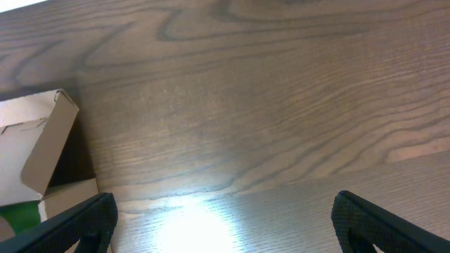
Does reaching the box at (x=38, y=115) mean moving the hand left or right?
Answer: Left
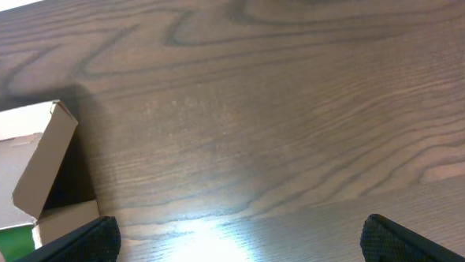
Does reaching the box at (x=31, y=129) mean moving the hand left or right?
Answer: Left
